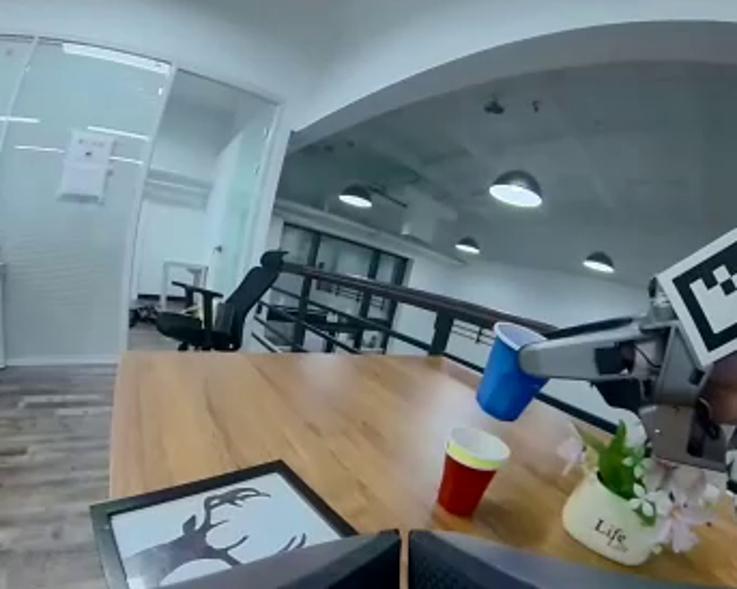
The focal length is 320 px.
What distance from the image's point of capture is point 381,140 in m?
4.91

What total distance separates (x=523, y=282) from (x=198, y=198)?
5.30m

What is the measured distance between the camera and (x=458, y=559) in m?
0.07

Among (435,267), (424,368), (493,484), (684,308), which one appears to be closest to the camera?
(684,308)

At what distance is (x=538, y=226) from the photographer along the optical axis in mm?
5221

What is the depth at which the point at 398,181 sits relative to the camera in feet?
19.42

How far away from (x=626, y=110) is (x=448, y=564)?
12.610ft

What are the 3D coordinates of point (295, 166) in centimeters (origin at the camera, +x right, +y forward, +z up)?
(-127.0, 572.4, 225.4)

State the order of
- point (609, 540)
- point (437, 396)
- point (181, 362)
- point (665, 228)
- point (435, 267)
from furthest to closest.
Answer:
point (435, 267) → point (665, 228) → point (437, 396) → point (181, 362) → point (609, 540)

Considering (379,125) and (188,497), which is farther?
(379,125)

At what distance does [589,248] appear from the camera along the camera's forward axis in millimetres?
4582

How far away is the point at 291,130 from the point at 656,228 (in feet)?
16.06

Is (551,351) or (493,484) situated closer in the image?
(551,351)

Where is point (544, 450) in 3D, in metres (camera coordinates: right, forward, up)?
(0.349, 0.530, -0.295)

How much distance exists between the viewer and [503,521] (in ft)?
1.00

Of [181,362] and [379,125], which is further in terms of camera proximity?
[379,125]

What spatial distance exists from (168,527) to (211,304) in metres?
2.11

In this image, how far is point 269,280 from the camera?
246.5 cm

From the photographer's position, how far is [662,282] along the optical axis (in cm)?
17.0

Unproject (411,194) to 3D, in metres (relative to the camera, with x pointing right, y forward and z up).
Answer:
(0.755, 5.969, 1.833)

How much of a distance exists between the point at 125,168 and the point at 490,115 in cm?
356.2

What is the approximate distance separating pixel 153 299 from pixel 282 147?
10.027 ft

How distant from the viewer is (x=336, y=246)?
644.3 cm
